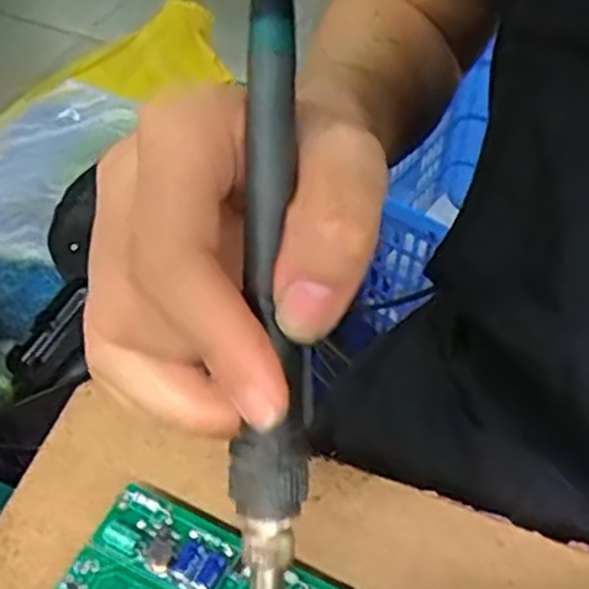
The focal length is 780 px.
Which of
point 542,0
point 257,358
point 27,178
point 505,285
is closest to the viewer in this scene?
point 257,358

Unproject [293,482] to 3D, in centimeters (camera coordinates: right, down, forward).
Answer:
(0.0, 4.4, 18.2)

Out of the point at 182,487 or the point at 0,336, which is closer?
the point at 182,487

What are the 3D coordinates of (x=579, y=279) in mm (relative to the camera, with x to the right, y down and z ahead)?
(98, -5, 274)

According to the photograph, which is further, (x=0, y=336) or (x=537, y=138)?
(x=0, y=336)

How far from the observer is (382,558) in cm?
22.9

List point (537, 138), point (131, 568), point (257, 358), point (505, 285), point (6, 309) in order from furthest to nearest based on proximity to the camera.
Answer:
point (6, 309) → point (505, 285) → point (537, 138) → point (131, 568) → point (257, 358)

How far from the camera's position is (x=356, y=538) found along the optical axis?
9.16 inches

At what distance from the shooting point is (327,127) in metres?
0.196

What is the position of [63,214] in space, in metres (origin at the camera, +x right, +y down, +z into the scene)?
(-0.244, -0.084, 0.831)

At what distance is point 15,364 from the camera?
2.385 ft

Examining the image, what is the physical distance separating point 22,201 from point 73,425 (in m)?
0.688

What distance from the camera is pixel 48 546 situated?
22.9 centimetres

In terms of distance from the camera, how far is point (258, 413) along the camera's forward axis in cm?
17.6

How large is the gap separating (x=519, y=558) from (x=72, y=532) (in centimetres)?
13.6

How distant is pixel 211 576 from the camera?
207 millimetres

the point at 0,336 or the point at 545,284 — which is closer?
the point at 545,284

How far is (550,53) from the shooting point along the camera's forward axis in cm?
24.1

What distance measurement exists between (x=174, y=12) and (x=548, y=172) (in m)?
1.303

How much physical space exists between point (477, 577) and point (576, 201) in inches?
4.94

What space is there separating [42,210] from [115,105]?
0.566 feet

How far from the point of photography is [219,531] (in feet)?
0.722
